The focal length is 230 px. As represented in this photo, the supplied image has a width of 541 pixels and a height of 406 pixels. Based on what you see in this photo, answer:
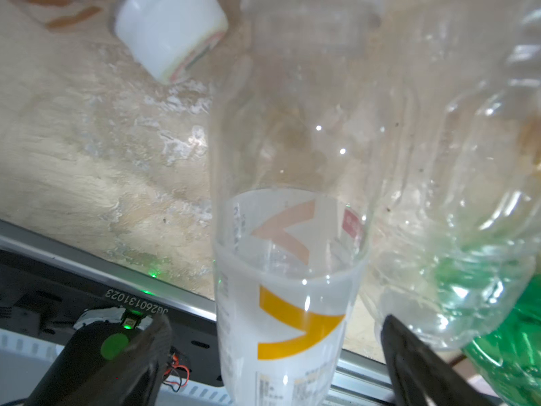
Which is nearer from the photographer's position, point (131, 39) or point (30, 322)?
point (131, 39)

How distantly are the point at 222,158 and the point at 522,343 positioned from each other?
173mm

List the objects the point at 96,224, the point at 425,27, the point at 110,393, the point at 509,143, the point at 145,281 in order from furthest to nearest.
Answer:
the point at 145,281 > the point at 96,224 > the point at 509,143 > the point at 425,27 > the point at 110,393

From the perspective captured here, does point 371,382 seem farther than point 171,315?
Yes

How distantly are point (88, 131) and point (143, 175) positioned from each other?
3.1 cm

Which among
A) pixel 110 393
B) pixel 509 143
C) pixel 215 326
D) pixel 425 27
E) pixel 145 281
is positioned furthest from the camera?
pixel 215 326

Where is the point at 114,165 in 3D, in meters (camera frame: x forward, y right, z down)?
(0.123, -0.082, -0.019)

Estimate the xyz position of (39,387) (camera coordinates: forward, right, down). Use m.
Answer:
(0.155, -0.150, 0.113)

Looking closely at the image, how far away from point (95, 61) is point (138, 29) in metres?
0.05

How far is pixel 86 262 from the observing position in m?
0.16

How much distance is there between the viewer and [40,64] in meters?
0.10

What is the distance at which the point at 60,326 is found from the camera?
0.17 m

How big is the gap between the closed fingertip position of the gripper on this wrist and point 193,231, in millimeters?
76

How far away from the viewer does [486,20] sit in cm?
8.9

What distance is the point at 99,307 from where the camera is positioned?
166 mm

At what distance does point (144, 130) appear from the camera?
11.4cm

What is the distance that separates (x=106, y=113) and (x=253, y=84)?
0.07 m

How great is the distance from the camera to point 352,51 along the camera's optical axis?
96 millimetres

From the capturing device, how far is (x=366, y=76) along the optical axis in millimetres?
100

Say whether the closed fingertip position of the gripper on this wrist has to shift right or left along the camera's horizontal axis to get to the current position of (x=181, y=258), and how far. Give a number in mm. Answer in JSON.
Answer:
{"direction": "left", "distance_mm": 63}

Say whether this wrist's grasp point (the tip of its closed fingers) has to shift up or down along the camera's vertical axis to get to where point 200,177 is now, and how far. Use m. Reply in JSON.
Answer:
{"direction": "up", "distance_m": 0.061}

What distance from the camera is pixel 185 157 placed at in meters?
0.12

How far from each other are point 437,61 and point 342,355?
0.714 feet

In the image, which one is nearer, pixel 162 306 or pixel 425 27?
pixel 425 27

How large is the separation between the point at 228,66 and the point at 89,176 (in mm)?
95

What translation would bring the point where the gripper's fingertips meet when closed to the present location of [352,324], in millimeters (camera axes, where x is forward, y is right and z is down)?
(88, 63, 44)

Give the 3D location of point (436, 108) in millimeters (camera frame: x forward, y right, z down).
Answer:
(105, 80, -43)
